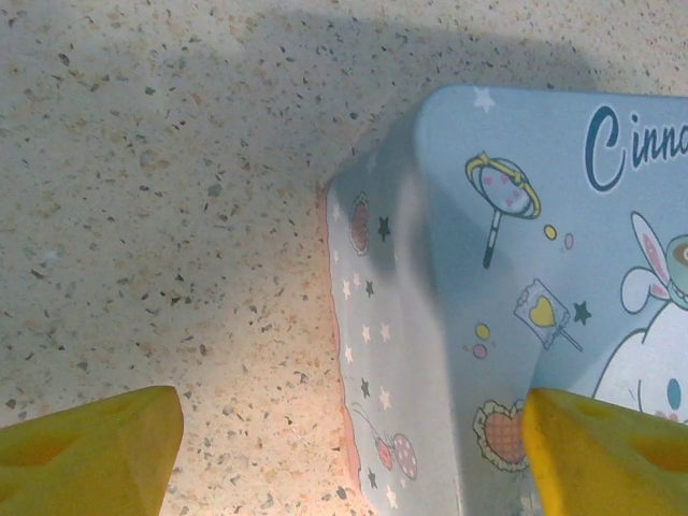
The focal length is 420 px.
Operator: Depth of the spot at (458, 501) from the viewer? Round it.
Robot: 9 cm
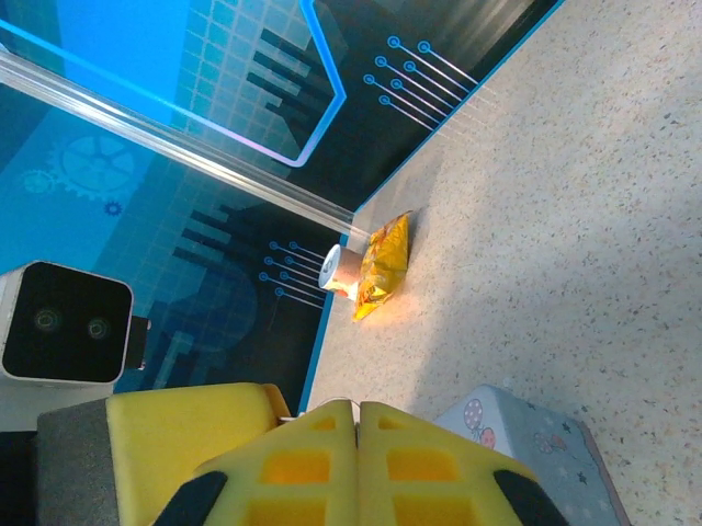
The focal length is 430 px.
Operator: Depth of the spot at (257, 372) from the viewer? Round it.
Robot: 78 cm
